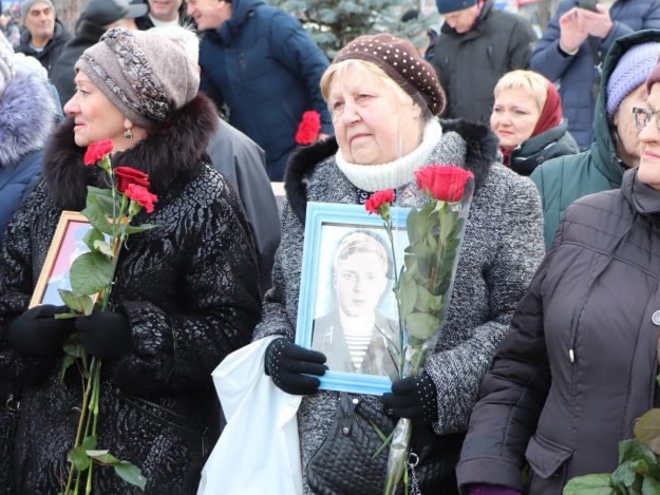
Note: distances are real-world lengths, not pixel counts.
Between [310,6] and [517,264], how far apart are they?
24.1ft

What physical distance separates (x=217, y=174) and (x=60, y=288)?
58 centimetres

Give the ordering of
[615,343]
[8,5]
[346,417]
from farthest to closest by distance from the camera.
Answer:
[8,5] → [346,417] → [615,343]

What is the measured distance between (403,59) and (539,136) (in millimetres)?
1700

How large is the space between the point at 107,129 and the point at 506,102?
6.65ft

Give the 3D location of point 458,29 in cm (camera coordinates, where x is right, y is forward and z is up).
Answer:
(102, 979, 173)

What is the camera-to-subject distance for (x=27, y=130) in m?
3.89

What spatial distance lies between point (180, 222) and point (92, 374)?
1.63 ft

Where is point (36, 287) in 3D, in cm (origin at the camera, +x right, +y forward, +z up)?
(-84, 351, -12)

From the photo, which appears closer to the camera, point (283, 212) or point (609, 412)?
point (609, 412)

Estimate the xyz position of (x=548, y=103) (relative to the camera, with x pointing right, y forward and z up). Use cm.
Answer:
(90, 511, 59)

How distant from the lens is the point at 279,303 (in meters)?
3.65

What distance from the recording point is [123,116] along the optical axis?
3.58 meters

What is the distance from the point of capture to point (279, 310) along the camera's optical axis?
142 inches

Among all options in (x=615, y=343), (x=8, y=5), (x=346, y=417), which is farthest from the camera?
(x=8, y=5)

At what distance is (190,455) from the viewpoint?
3531mm

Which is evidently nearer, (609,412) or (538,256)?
(609,412)

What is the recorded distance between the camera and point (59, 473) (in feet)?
11.3

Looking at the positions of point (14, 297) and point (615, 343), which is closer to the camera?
point (615, 343)

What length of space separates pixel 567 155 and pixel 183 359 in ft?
5.71

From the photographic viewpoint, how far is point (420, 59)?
350cm

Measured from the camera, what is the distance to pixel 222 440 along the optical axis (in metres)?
3.41

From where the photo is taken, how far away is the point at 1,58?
3.98 m
